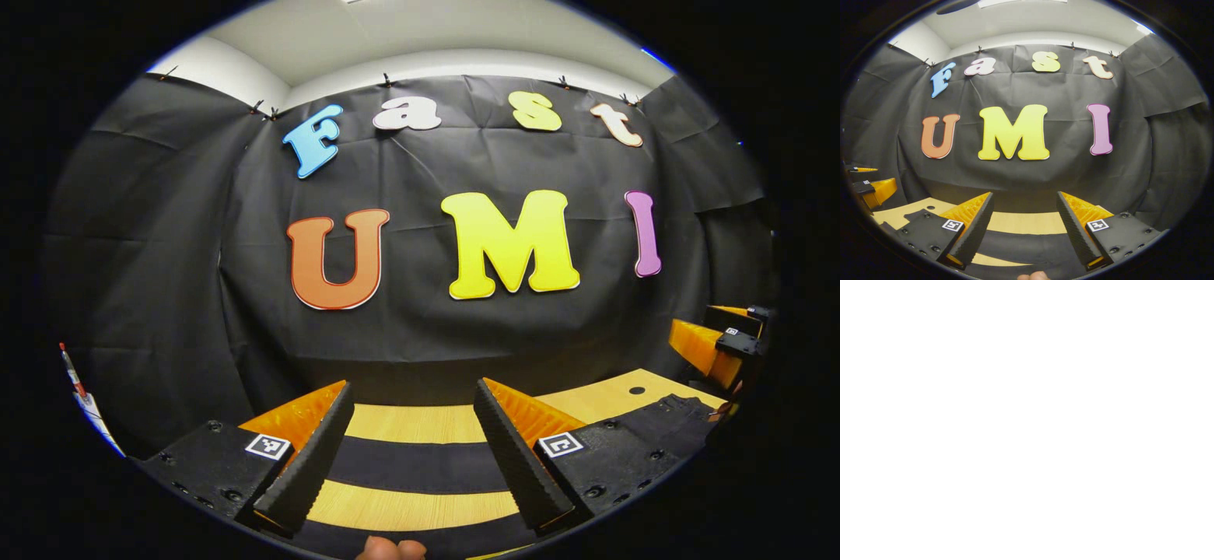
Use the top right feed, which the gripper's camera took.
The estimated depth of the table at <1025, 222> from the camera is 49.2 centimeters.
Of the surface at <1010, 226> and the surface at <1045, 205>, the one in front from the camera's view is the surface at <1010, 226>.
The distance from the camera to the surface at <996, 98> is 66.0 centimeters.
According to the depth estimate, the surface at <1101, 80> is 66.9 centimeters from the camera.
